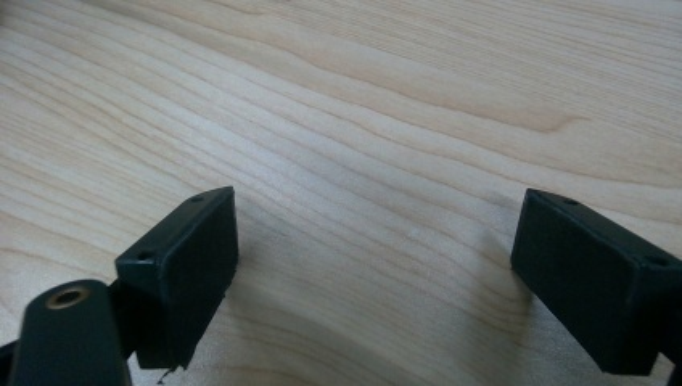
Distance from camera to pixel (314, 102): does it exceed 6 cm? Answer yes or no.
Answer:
Yes.
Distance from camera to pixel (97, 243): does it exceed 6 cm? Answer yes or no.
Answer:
Yes.
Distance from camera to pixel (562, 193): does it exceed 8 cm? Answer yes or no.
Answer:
Yes.
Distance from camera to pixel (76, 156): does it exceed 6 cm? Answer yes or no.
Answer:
Yes.
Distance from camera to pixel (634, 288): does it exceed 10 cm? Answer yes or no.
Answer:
No.
